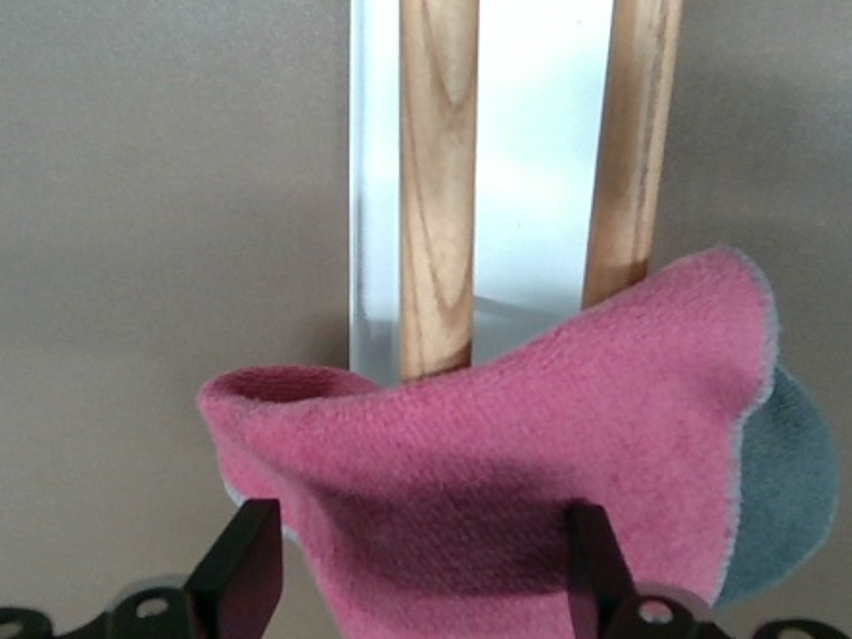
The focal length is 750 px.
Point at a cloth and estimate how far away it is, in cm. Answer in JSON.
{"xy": [503, 486], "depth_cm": 14.8}
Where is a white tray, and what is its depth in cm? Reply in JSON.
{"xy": [511, 62], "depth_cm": 25.7}
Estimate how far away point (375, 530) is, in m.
0.153
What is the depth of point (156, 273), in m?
0.283
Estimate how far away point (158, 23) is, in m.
0.257
